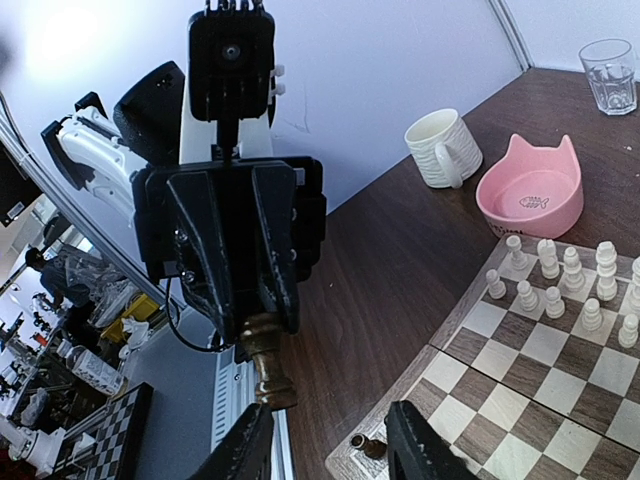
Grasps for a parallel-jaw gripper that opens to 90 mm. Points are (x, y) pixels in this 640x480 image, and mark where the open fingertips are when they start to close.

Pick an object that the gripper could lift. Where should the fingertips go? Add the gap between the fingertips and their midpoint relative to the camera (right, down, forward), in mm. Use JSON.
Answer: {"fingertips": [[541, 278], [562, 256]], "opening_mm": 29, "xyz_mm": [192, 25, 243]}

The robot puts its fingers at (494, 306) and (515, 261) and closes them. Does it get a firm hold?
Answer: No

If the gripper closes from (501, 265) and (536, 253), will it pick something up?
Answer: Yes

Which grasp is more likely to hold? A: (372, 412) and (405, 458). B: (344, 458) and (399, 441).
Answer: B

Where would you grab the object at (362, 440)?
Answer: [[359, 467], [383, 428]]

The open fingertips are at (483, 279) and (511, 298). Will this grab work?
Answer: Yes

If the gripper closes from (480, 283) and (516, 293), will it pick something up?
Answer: Yes

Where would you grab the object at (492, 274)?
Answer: [[484, 283], [510, 295]]

